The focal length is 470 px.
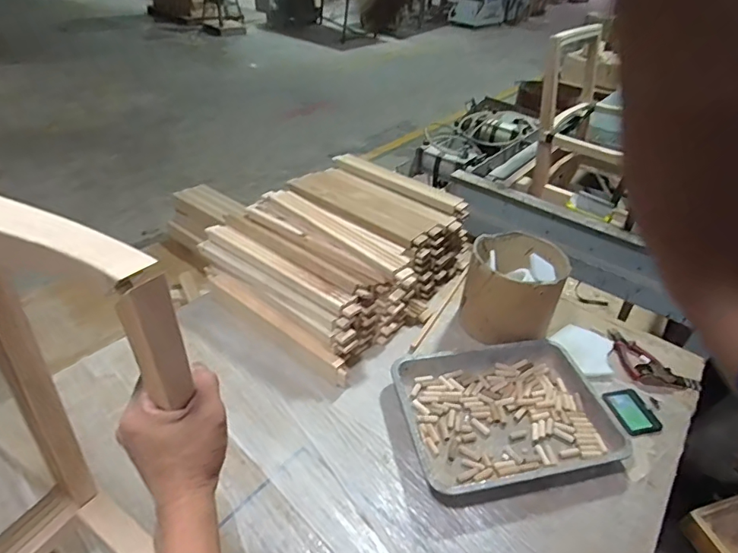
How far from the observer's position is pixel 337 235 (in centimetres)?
103.9

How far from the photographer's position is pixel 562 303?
115.4 centimetres

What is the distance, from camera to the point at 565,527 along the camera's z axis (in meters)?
0.726

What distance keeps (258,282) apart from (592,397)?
0.718 metres

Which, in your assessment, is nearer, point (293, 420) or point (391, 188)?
point (293, 420)

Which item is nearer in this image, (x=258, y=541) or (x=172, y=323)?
(x=172, y=323)

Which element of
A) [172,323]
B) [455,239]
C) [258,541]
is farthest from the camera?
[455,239]

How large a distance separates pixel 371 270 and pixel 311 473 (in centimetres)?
39.9

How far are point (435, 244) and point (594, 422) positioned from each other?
0.519 metres

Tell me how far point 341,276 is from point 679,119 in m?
0.754

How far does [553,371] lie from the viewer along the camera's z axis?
38.39 inches

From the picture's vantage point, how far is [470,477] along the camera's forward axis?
30.50 inches

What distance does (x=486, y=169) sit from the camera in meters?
1.837

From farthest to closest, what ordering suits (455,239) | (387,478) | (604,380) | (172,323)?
1. (455,239)
2. (604,380)
3. (387,478)
4. (172,323)

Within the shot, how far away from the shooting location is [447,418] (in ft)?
2.849

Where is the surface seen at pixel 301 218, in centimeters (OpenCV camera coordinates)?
(-15.3, -13.3, 108.9)

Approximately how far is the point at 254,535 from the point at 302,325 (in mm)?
378

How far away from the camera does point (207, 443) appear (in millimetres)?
413

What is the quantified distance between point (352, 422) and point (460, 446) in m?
0.201

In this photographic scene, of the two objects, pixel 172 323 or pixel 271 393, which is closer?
pixel 172 323

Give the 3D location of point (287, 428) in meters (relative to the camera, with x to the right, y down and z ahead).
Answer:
(-0.144, 0.271, 0.849)

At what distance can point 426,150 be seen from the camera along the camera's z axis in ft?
5.872

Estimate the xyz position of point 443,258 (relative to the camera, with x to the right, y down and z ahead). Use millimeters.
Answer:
(193, -46, 1194)
